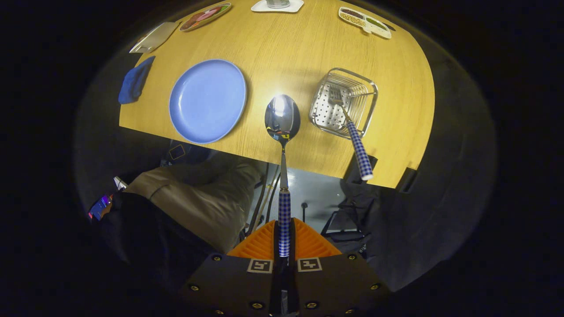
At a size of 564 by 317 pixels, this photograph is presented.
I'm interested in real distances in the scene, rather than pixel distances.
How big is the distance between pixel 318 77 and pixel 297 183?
1068 millimetres

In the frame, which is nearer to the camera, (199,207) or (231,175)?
(199,207)

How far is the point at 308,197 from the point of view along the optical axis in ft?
4.117

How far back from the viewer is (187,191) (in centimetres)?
28.8

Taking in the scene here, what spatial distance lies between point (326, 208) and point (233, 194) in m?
1.089

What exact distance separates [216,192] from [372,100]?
46.3 cm

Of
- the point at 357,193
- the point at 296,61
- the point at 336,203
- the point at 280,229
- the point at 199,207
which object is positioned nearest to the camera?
the point at 280,229

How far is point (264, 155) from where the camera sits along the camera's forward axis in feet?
0.965

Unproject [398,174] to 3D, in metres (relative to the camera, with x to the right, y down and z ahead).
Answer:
(0.279, 0.028, 0.274)

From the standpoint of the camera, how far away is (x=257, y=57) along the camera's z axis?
0.212 metres

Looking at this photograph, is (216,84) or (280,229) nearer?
(280,229)

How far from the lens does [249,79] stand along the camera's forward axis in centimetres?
23.6

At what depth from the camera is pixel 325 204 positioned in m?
1.260

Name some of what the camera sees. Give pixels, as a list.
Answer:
- bench (282, 53)
- spoon (282, 119)

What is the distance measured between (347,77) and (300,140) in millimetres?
177

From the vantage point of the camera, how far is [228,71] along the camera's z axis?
21.6 cm

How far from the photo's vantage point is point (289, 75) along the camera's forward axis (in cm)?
22.5

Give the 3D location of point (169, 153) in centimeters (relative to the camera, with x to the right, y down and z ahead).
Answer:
(-74.9, -7.7, 71.7)
